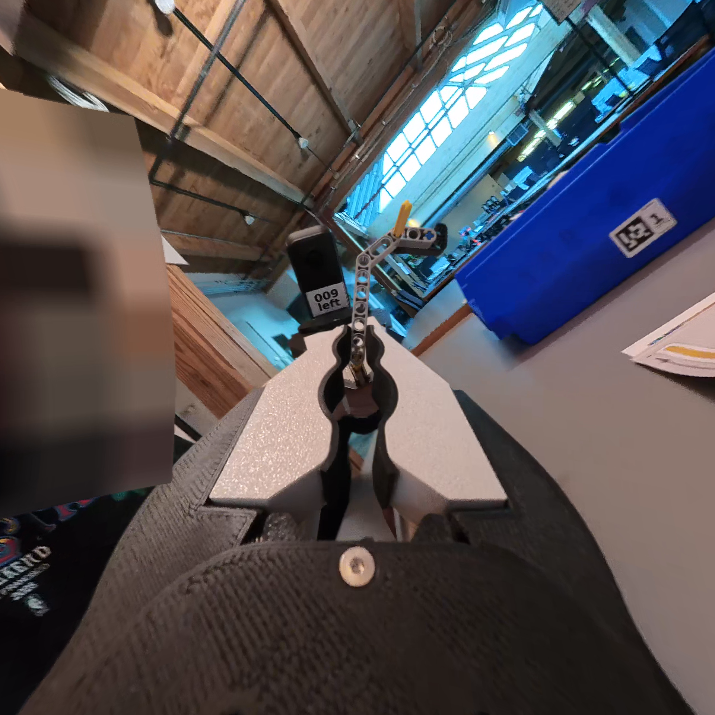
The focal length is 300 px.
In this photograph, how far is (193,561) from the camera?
0.176 ft

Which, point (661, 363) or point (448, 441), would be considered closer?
point (448, 441)

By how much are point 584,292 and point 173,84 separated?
352.5 centimetres

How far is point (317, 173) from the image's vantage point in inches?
191.17

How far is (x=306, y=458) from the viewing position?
0.072 meters

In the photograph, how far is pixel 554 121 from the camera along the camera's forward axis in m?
4.953

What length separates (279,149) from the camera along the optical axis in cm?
388.7

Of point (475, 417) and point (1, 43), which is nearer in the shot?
point (475, 417)

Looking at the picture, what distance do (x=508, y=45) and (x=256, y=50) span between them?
4.379 metres

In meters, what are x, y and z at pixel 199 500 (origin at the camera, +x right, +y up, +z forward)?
(-0.033, -0.030, 0.063)

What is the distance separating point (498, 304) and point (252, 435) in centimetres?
29.4

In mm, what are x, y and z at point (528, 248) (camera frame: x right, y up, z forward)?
(161, 102, 283)

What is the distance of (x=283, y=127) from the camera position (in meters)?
3.656

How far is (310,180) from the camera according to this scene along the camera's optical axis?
191.40 inches

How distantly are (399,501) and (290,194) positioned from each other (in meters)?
5.026

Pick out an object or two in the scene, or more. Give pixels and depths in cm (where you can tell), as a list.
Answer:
- beam (361, 294): 15.7 cm
- yellow axle (359, 367)

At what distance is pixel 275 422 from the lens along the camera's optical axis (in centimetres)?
8.2

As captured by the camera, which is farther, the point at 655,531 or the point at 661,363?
the point at 661,363
